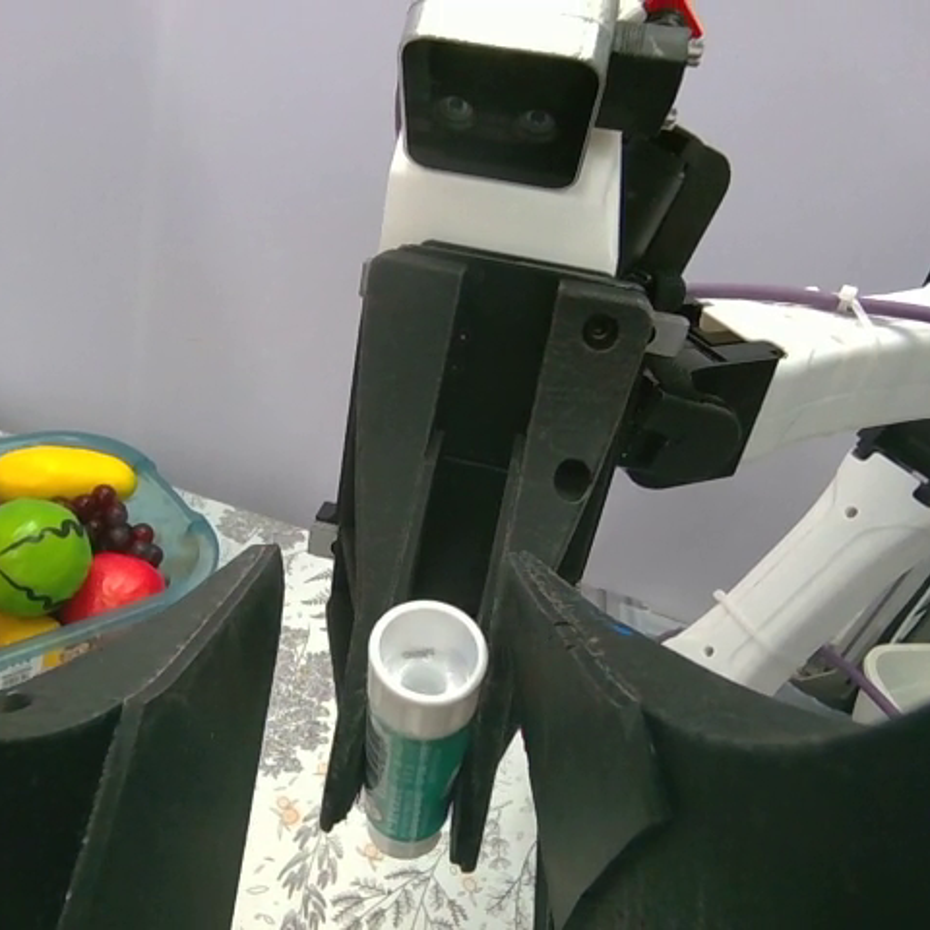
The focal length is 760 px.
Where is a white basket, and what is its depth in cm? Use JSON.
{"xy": [913, 673], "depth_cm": 74.0}
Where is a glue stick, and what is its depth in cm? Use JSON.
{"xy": [427, 648], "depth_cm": 12.8}
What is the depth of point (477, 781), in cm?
14.6
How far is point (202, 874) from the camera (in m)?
0.091
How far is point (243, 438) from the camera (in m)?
0.809
